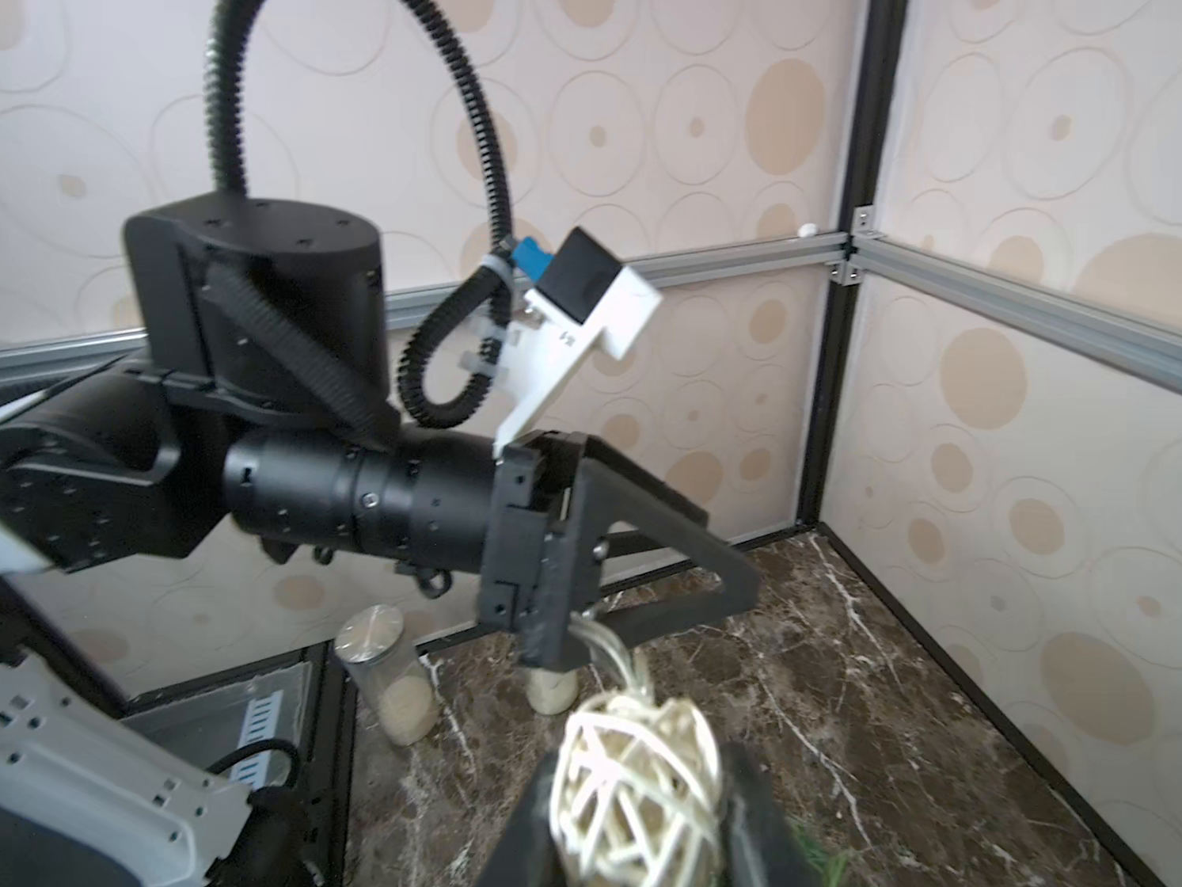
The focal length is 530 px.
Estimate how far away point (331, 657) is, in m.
0.723
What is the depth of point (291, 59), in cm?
43.8
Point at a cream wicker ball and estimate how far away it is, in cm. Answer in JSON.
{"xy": [636, 812], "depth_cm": 7.1}
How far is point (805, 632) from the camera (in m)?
0.723
